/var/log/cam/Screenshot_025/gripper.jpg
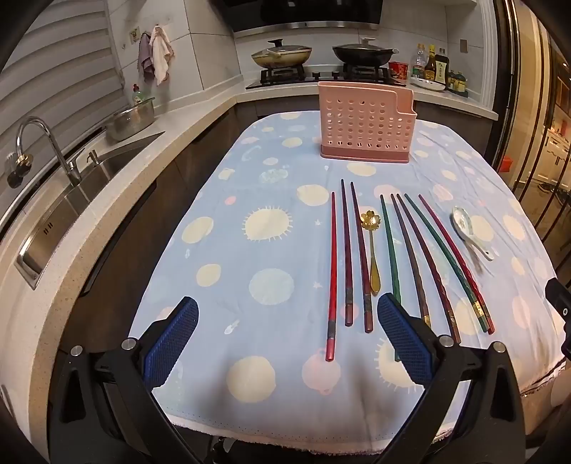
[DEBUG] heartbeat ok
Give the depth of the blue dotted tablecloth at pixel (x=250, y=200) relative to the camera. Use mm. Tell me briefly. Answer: 342mm.
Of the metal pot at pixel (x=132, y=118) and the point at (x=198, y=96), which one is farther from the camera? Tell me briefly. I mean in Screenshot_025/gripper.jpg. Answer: The point at (x=198, y=96) is the more distant one.
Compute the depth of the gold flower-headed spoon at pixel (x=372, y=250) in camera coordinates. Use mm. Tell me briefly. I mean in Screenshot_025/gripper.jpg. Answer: Around 251mm.
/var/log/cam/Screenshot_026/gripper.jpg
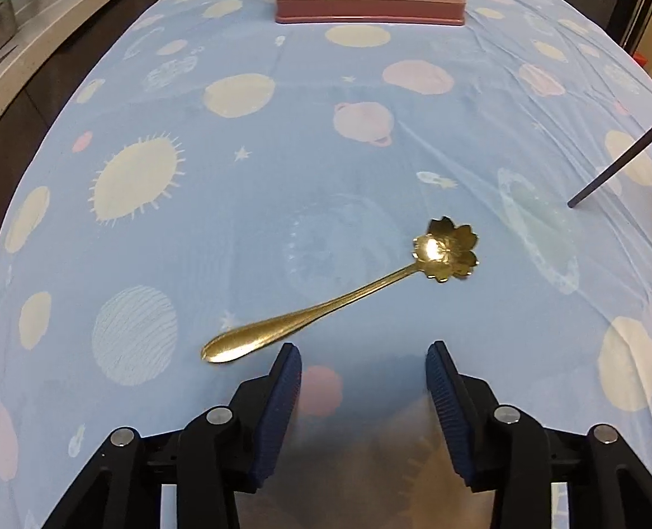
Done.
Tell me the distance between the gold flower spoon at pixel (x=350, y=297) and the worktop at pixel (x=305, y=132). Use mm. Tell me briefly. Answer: That's roughly 101mm.
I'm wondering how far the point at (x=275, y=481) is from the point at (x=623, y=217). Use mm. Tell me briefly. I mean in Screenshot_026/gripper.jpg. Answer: Close to 226mm.
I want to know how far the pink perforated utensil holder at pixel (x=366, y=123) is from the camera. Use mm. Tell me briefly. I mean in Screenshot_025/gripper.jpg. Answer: The camera is 342mm from the pink perforated utensil holder at pixel (x=366, y=123).
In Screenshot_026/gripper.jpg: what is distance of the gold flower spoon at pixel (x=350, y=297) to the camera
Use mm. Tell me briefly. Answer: Maybe 138mm.
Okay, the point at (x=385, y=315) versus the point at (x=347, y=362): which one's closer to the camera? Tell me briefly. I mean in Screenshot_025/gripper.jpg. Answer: Looks like the point at (x=385, y=315).
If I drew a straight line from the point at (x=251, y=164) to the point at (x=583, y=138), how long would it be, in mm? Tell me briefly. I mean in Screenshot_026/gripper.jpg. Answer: 220mm
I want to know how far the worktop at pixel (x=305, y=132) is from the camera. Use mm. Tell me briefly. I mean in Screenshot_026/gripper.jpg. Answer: Close to 184mm.
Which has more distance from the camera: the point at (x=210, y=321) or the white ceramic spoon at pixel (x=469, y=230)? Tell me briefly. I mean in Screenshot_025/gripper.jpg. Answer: The white ceramic spoon at pixel (x=469, y=230).
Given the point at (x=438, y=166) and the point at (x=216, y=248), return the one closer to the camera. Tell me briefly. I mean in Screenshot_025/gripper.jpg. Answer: The point at (x=216, y=248) is nearer the lens.
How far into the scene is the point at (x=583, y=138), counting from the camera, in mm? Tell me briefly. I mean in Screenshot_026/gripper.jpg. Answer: Depth: 177mm.
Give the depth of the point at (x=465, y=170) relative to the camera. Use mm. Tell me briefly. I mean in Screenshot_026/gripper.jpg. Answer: It's roughly 165mm from the lens.
